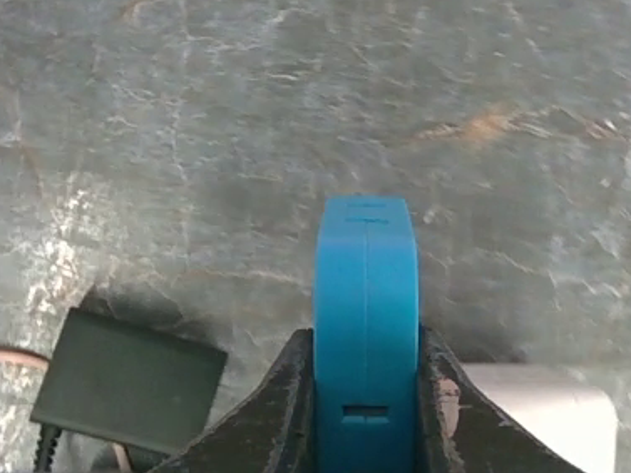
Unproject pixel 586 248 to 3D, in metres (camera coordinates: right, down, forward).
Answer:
(0.103, 0.004, 0.267)

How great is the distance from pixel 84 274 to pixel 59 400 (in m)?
0.04

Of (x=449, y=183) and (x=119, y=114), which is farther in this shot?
(x=449, y=183)

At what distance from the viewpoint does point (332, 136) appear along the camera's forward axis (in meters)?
0.25

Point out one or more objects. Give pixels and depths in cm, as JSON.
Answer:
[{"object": "flat blue plug", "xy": [365, 271], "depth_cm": 11.2}]

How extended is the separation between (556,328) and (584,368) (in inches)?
0.82

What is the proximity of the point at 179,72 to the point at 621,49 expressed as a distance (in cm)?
16.1

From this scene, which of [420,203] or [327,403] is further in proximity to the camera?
[420,203]

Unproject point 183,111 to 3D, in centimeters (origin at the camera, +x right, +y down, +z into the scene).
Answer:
(-4.2, -4.0, 23.7)

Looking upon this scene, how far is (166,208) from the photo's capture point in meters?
0.24

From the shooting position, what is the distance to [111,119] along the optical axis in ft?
0.77

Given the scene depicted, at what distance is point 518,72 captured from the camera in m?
0.26

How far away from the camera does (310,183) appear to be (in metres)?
0.25

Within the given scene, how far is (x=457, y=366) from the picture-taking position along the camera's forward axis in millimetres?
117

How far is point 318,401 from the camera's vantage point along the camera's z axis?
0.11 meters

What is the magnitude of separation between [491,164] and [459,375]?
15.8 centimetres

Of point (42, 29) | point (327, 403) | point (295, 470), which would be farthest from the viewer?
point (42, 29)

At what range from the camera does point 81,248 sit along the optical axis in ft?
0.77
